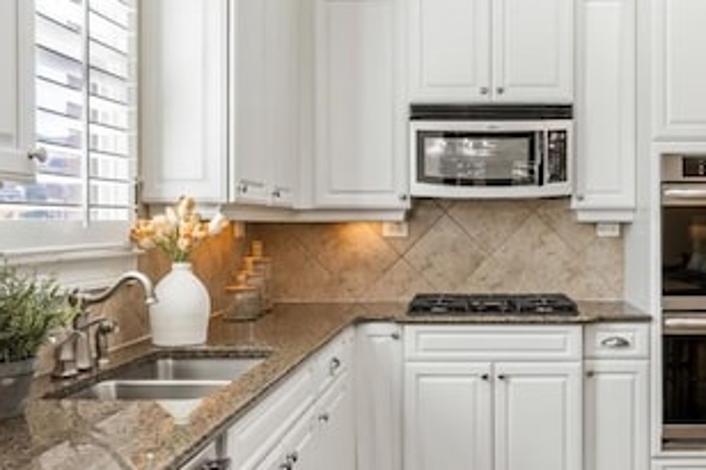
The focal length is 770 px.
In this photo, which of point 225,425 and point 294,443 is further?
point 294,443

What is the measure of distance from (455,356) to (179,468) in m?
1.96

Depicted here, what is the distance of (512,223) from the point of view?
12.4 ft

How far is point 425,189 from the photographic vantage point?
11.3 ft

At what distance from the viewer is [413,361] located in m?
3.32

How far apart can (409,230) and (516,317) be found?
0.86 meters

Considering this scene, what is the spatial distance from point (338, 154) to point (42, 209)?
1.70 metres

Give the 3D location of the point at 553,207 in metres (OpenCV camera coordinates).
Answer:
(1.00, -0.14, 3.74)

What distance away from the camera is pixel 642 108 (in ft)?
10.8

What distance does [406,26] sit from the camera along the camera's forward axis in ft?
11.7

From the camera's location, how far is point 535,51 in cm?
336

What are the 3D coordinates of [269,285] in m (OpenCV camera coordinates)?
(-0.39, 0.25, 3.92)

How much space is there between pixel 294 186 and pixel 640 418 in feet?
6.07

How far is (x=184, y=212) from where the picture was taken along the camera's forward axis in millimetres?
2529

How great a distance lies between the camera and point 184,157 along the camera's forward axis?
269cm

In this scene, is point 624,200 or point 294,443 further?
point 624,200

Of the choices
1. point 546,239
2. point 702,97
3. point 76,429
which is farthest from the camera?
point 546,239

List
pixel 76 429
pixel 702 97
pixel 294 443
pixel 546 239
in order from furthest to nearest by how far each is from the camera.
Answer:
pixel 546 239 → pixel 702 97 → pixel 294 443 → pixel 76 429

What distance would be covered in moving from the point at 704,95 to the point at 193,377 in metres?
2.33

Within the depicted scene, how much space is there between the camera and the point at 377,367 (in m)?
3.38

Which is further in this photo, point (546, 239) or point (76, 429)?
point (546, 239)

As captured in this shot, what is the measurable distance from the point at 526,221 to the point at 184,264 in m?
1.82

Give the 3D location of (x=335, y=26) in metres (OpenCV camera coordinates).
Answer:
(-0.07, -0.97, 3.65)
